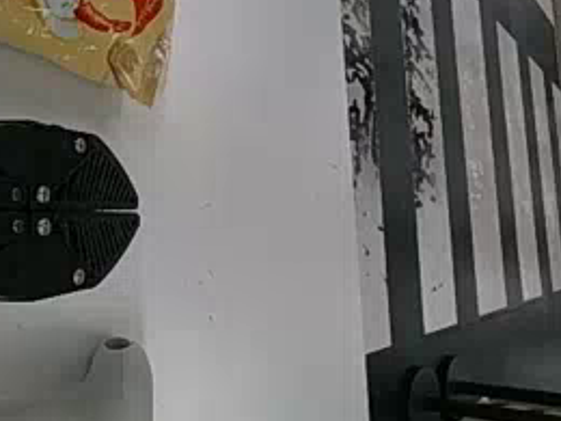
Query: From this vantage point, how far off is the spot at (225, 270), in cm? Reply in plain English.
Result: Approximately 38.5 centimeters.
Query: is the camera less than 800 centimeters away from the spot at (505, 219)
(Y/N)
Result: Y
Query: Work out how far the spot at (184, 309) is from the camera's viewpoint. Give it in cm. Reply in plain English.
Result: Depth: 35.2 centimeters.
Query: How far is the spot at (505, 219) located from the spot at (400, 417), in cm? Reply in plain English.
Result: approx 193.2 centimeters
